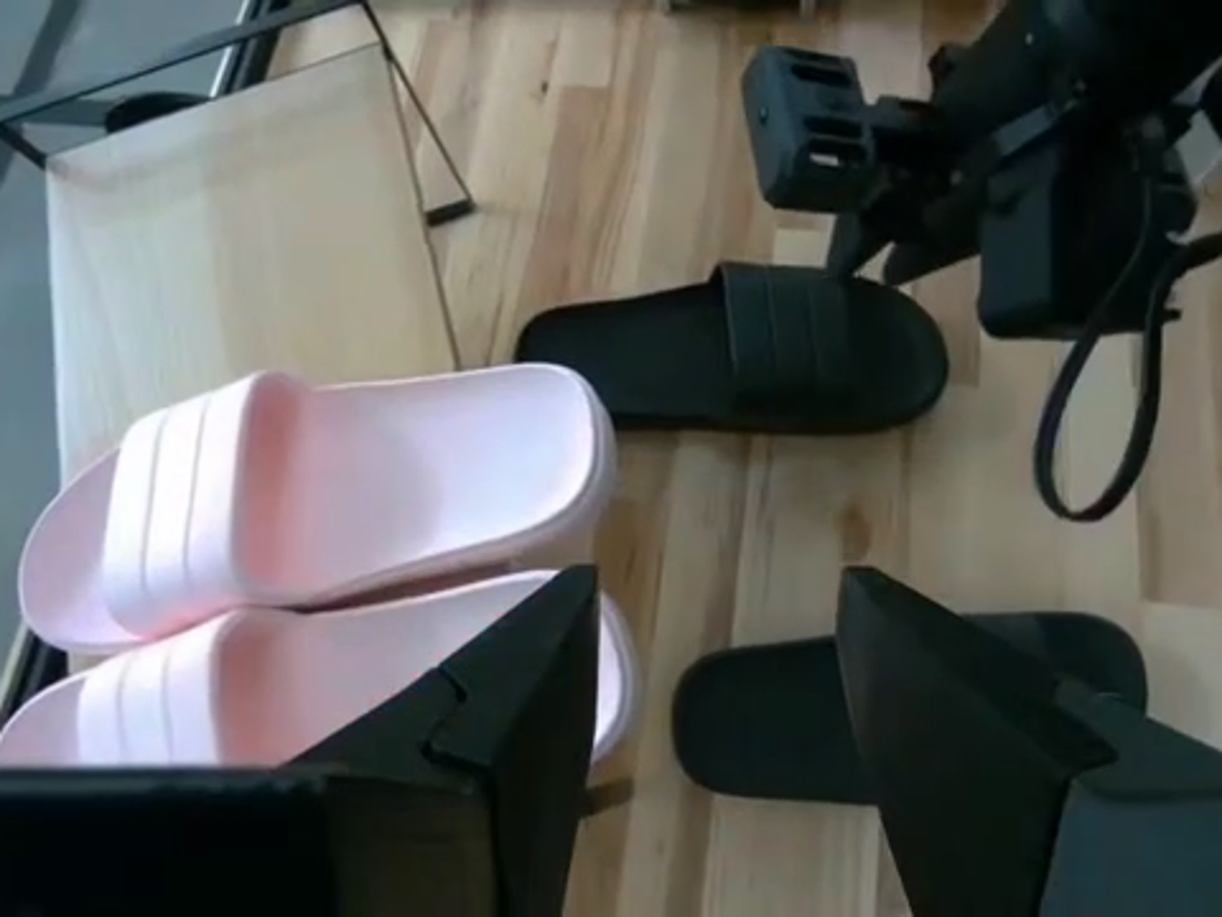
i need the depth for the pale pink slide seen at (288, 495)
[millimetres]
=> 342mm
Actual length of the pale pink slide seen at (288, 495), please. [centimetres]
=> 25cm
